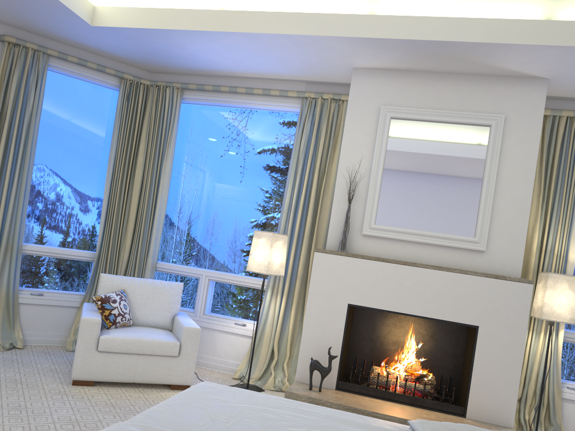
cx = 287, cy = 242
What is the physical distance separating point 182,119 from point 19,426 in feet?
9.46

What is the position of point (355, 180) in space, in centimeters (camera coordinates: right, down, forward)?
(50, -45, 363)

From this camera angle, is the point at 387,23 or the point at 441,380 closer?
the point at 387,23

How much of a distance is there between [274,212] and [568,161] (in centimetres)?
226

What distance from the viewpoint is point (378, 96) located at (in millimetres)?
3627

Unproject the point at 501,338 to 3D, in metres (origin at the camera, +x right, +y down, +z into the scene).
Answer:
(1.40, 0.63, 3.24)

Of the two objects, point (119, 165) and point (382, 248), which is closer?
point (382, 248)

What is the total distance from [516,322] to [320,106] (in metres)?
2.19

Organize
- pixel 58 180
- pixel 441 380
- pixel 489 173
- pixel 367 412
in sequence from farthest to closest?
pixel 58 180
pixel 441 380
pixel 489 173
pixel 367 412

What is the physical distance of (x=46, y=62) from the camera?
4013 mm

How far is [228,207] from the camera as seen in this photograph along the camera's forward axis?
14.2 ft

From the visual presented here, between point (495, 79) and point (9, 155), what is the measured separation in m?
3.66

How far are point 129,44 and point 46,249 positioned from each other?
1.80 meters

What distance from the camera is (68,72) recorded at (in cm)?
415

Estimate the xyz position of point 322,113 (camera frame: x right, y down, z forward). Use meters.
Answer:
(0.29, -1.06, 4.06)

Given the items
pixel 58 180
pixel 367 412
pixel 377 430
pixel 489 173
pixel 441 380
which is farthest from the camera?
pixel 58 180

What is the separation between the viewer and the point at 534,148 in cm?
336

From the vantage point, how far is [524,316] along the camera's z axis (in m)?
3.22

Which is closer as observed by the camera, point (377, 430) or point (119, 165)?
point (377, 430)

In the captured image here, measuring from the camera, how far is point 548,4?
9.72 ft

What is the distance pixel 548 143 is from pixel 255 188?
7.55ft

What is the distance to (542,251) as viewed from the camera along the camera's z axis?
3605 millimetres

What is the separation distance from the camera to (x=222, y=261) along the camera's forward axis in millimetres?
4327
